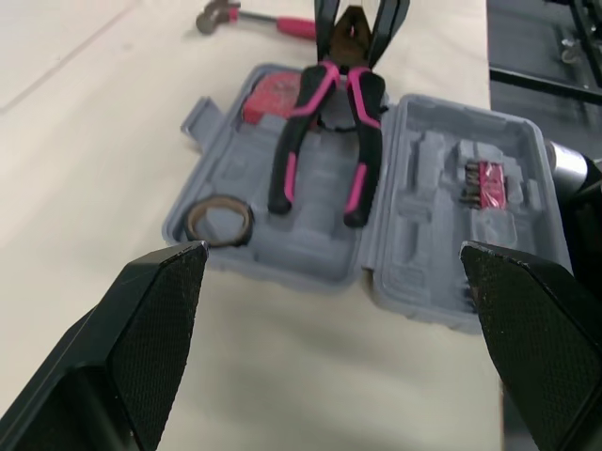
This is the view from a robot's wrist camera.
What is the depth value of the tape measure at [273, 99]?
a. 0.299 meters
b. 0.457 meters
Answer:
a.
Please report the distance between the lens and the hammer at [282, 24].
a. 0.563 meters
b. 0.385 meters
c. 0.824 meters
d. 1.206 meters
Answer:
b.
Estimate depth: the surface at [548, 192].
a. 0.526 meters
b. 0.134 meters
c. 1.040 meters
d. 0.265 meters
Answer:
d.
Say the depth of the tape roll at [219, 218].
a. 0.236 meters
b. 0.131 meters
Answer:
a.
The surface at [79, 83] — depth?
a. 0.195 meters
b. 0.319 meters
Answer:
b.
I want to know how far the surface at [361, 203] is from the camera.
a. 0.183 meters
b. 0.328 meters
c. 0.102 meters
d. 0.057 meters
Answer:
a.
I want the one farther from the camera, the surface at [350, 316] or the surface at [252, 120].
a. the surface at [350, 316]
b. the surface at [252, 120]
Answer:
b.
